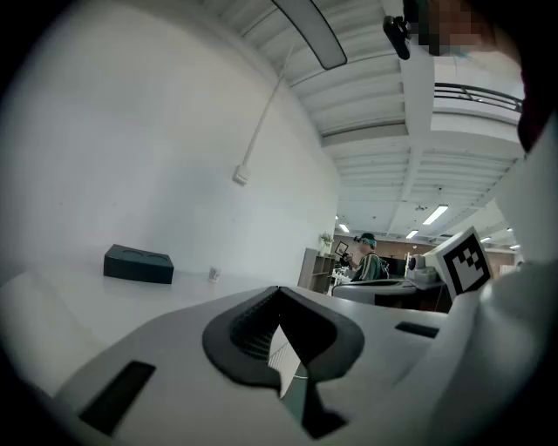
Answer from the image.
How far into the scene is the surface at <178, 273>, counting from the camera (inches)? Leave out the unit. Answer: 19.4
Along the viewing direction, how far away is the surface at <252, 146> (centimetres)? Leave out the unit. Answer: 76.8
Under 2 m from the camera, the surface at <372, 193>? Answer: no
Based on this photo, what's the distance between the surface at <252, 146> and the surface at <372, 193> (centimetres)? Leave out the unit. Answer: 317.8
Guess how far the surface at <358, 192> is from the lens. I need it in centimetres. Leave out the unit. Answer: 289.7
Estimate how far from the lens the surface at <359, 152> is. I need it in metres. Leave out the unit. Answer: 1.739
